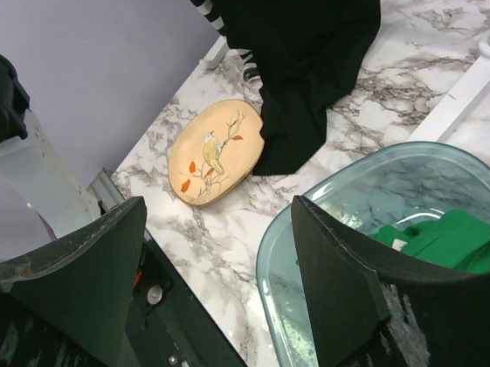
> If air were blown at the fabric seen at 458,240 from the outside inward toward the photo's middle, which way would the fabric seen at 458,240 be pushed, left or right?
left
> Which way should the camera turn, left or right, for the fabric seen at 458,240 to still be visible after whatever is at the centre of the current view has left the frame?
right
